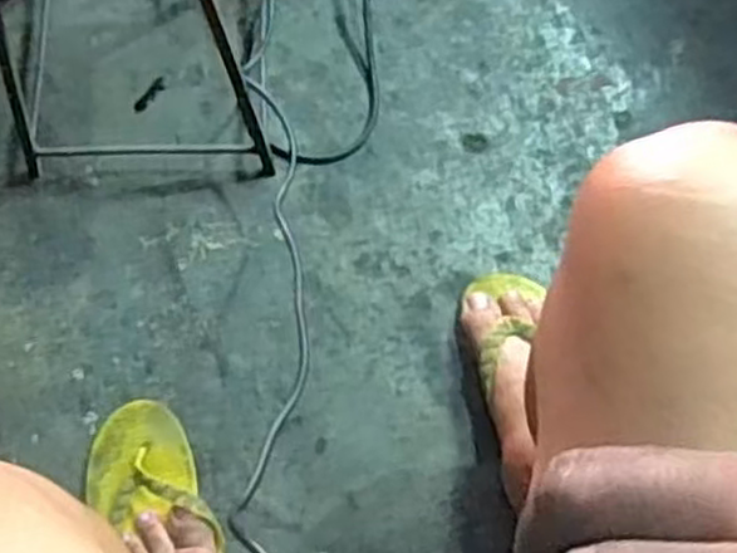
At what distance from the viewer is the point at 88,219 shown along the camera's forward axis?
0.95m

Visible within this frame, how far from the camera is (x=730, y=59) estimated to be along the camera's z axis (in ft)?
3.45

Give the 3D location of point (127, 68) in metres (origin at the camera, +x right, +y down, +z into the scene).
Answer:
(-0.266, -0.228, 0.988)

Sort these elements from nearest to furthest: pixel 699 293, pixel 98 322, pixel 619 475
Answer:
pixel 619 475 < pixel 699 293 < pixel 98 322

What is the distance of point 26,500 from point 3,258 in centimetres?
60.7

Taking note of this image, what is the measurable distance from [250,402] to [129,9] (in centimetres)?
45.5

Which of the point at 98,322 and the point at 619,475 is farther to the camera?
the point at 98,322

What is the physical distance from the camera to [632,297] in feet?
1.43

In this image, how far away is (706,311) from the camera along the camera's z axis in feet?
1.38

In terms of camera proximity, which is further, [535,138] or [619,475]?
[535,138]

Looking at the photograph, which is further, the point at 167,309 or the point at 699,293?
the point at 167,309

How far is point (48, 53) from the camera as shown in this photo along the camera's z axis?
0.97 metres

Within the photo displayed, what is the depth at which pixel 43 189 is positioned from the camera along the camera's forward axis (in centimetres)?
95.4

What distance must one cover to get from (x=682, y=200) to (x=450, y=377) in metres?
0.53

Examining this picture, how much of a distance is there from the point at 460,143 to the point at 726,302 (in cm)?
60.0

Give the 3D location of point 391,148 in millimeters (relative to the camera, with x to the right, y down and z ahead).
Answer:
(19, -135, 991)

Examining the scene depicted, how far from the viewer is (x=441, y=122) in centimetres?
100.1

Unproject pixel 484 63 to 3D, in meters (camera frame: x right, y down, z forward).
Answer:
(0.119, -0.230, 1.020)

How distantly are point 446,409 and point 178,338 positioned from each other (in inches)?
10.64

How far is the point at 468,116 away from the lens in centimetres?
100.6

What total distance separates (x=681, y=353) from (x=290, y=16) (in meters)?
0.70

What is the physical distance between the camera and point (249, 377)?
3.017ft

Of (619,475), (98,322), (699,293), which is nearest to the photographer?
(619,475)
